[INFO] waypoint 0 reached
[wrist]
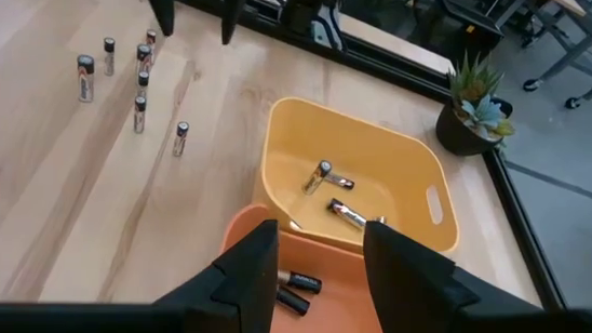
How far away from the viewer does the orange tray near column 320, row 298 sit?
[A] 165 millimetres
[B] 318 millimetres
B
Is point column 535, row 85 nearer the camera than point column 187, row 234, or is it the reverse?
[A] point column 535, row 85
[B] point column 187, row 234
B
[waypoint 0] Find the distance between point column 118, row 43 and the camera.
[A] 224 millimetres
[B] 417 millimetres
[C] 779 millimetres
B
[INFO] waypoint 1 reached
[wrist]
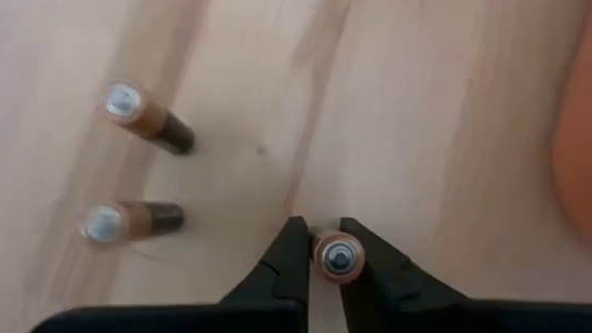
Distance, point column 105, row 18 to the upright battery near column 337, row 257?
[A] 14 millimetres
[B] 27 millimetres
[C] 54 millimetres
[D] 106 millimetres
D
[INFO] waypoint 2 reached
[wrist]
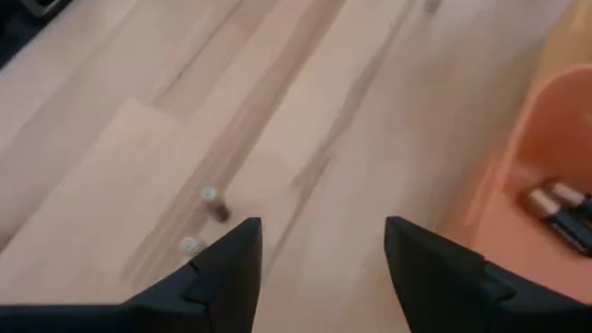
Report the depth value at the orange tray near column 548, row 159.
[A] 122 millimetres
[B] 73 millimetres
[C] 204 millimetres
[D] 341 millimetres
C
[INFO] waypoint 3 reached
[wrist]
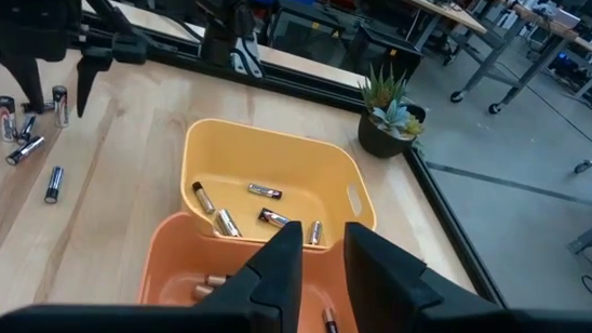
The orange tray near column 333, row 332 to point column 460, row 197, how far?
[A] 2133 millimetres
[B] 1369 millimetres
A
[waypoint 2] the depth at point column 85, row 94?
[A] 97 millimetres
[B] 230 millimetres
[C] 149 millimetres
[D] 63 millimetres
B
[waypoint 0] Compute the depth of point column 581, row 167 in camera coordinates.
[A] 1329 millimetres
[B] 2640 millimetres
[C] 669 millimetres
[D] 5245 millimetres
B
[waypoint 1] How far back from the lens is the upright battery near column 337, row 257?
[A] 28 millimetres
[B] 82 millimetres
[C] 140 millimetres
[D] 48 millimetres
B
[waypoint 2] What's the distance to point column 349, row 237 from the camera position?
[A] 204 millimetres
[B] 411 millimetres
A
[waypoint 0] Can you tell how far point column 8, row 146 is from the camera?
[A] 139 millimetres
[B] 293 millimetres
B
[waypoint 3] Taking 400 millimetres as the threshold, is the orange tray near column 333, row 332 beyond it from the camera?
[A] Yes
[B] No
B
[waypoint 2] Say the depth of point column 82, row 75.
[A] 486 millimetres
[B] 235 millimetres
B
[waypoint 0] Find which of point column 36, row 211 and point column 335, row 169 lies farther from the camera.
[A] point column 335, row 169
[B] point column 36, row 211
A
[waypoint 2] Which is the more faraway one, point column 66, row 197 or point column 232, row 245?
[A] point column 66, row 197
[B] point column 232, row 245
A
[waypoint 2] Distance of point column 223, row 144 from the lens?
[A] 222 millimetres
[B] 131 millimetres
A
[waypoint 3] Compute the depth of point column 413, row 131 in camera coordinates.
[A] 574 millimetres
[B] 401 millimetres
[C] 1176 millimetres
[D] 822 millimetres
A
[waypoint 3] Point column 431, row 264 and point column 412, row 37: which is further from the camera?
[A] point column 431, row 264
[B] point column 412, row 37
B
